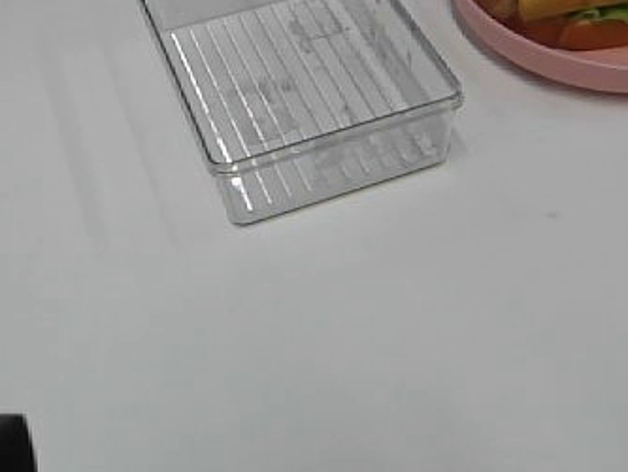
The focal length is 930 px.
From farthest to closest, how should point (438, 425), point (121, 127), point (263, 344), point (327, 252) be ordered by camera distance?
point (121, 127) > point (327, 252) > point (263, 344) > point (438, 425)

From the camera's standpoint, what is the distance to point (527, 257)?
45.3cm

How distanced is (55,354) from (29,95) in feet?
0.616

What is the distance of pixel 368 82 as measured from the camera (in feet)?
1.781

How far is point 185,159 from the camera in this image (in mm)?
510

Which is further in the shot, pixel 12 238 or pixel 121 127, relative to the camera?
pixel 121 127

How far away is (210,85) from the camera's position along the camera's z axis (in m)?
0.548

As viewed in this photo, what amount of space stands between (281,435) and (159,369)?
0.218ft

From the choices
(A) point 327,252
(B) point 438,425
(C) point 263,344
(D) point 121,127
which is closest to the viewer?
(B) point 438,425

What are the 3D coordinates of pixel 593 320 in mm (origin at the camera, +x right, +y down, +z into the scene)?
(129, 39, 427)

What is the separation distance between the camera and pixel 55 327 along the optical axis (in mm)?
443

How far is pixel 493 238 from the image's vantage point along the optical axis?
46.2cm

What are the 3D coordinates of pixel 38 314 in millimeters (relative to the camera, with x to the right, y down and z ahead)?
(-131, 37, 448)

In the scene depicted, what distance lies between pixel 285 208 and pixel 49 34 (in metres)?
0.217

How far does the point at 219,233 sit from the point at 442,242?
11.3 centimetres

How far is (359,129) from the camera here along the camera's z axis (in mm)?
452

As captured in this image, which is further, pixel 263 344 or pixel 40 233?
pixel 40 233

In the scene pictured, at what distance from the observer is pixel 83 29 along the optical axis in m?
0.589

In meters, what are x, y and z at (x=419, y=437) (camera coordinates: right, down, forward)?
(0.045, 0.085, 0.393)

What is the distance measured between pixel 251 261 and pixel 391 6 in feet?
0.541

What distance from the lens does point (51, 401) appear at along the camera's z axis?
41.6 centimetres

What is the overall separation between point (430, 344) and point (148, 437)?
0.131 metres

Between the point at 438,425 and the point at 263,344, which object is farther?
the point at 263,344
